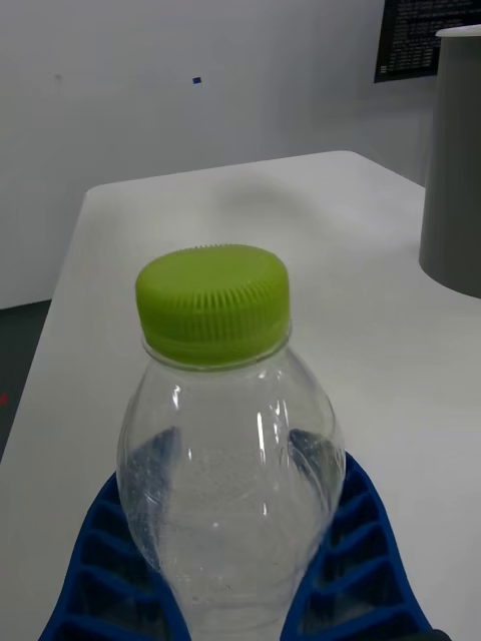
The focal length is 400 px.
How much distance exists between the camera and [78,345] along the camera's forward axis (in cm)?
38.7

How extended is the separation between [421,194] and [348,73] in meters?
1.24

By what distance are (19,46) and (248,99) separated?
815mm

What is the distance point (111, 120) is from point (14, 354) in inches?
38.65

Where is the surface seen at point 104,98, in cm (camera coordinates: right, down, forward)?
(-48.7, -83.5, 144.6)

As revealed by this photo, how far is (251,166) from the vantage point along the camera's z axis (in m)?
0.86

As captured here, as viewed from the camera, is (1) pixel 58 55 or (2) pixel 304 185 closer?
(2) pixel 304 185

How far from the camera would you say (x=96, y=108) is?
145.7 cm

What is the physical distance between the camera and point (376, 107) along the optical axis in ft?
5.55

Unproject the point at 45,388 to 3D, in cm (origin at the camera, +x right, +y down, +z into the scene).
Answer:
(-16.5, 5.6, 33.9)

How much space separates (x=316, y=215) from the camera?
618mm

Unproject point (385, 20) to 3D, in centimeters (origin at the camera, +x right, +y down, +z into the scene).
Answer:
(47.6, -96.9, 124.2)

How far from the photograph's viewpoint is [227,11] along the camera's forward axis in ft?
4.57

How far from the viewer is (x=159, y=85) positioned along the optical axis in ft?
4.81

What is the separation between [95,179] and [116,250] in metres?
1.20

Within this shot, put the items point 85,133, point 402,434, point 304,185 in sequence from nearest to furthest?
point 402,434 < point 304,185 < point 85,133

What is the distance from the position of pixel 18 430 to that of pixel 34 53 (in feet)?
5.01

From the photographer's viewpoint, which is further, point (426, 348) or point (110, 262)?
point (110, 262)

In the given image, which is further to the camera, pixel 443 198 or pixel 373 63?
pixel 373 63

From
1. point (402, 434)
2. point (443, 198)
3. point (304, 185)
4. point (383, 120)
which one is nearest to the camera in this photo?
point (402, 434)

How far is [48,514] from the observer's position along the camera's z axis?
0.25 metres

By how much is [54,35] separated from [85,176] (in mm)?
463

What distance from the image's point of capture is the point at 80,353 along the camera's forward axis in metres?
0.38
